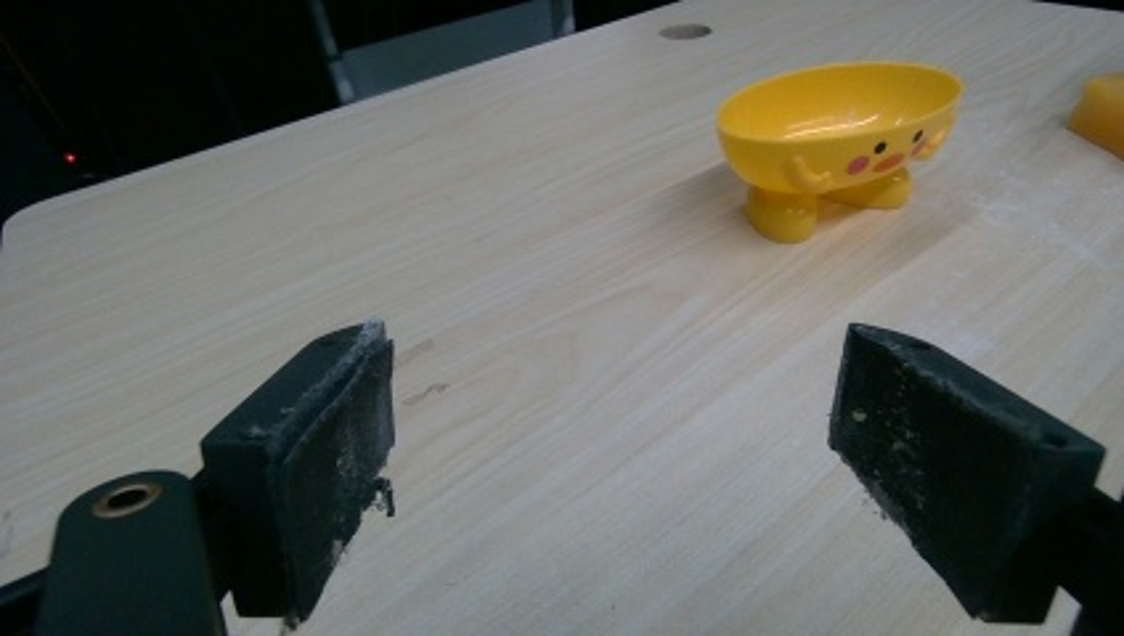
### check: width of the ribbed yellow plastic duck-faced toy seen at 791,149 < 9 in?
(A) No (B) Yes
B

